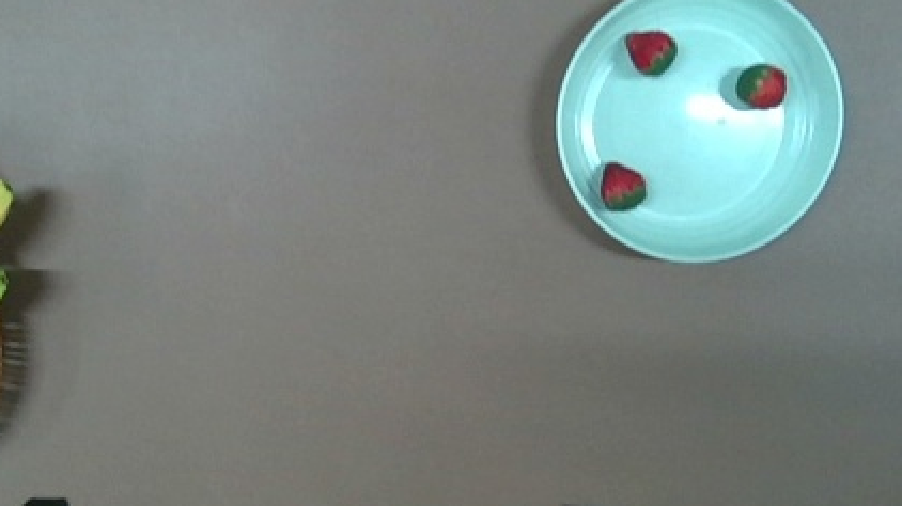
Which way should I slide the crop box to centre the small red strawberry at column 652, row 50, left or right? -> right
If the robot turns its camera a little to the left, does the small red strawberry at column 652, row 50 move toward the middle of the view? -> no
